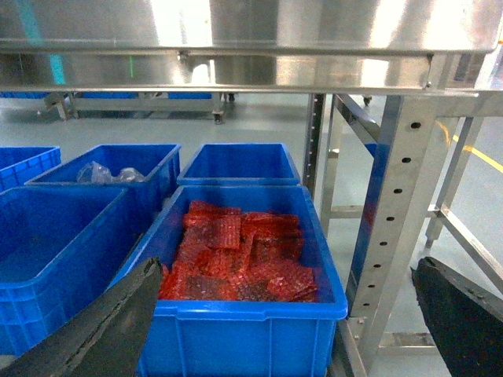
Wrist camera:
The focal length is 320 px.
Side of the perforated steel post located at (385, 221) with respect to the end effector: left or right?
Hmm, right.

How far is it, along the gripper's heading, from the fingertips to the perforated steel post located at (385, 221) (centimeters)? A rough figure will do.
Approximately 32 centimeters.

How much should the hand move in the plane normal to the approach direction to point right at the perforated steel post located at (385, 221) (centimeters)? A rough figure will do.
You'd move 18 centimeters to the right and 21 centimeters down.

